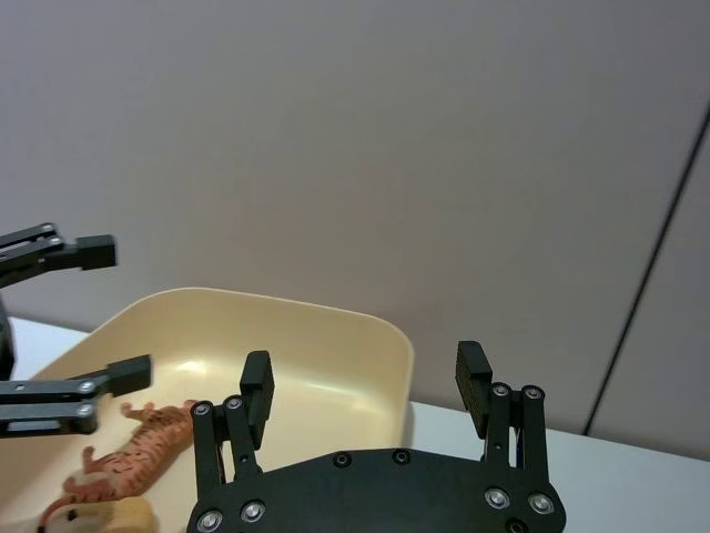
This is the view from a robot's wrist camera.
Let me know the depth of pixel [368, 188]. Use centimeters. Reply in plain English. Pixel [368, 188] lies at roughly 32.7 cm from the camera.
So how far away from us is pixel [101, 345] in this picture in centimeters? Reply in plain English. From the lens, pixel [101, 345] is about 34.7 cm away.
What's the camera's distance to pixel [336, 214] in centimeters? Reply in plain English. Along the camera's viewing axis, pixel [336, 214] is 34.4 cm out.
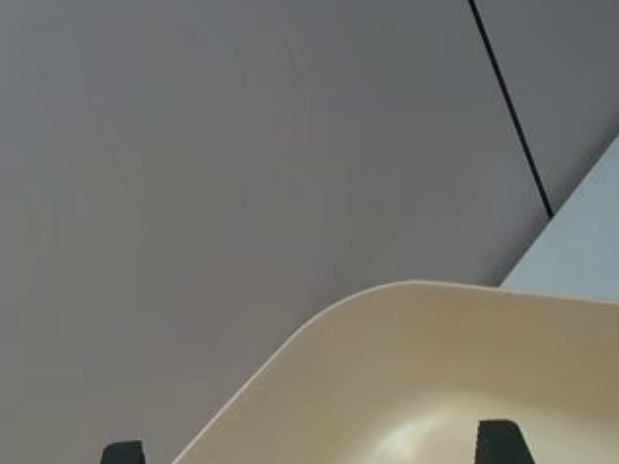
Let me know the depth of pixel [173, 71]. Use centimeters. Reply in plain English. Pixel [173, 71] lies at roughly 29.2 cm from the camera.
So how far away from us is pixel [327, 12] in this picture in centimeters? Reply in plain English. From the lens, pixel [327, 12] is about 34.5 cm away.
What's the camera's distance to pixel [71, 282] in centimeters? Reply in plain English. Along the camera's viewing axis, pixel [71, 282] is 27.0 cm out.
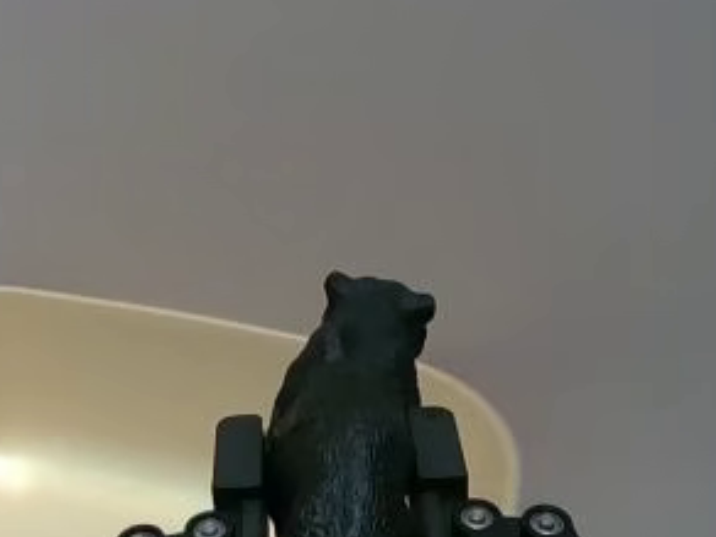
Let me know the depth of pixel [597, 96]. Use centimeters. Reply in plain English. Pixel [597, 96] lies at roughly 28.8 cm from the camera.
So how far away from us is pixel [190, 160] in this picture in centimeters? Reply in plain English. From the lens, pixel [190, 160] is about 33.2 cm away.
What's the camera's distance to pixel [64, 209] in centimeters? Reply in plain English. Along the camera's viewing axis, pixel [64, 209] is 35.5 cm out.
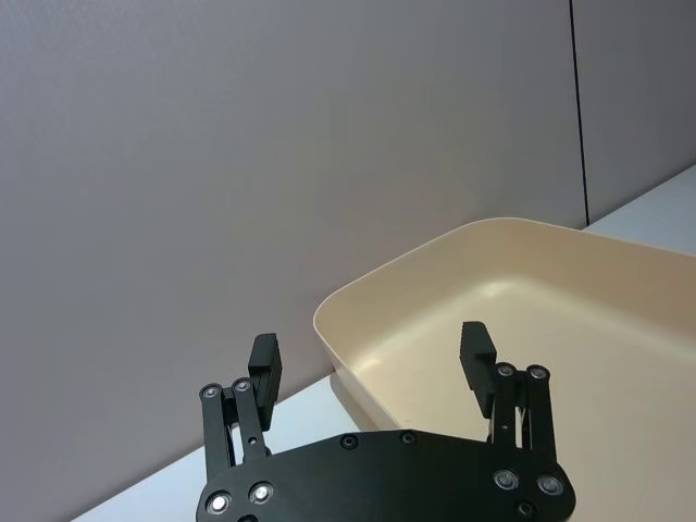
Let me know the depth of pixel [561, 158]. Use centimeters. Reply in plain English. Pixel [561, 158] lies at roughly 50.9 cm from the camera.
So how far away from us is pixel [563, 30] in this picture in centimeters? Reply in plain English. From the lens, pixel [563, 30] is about 44.7 cm away.
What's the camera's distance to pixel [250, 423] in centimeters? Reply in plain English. Along the camera's viewing axis, pixel [250, 423] is 14.1 cm out.
